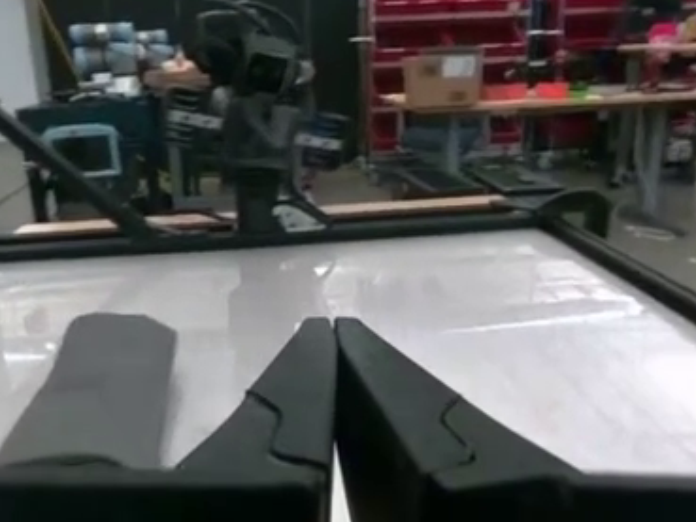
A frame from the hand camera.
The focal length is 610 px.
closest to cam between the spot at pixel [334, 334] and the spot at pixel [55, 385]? The spot at pixel [334, 334].
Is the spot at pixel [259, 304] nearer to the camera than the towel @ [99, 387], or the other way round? The towel @ [99, 387].
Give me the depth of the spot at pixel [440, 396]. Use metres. 0.076 m.
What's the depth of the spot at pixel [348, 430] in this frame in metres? 0.086 m.
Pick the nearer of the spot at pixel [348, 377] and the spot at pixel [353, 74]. The spot at pixel [348, 377].
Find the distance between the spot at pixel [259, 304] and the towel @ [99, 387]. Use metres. 0.244 m.
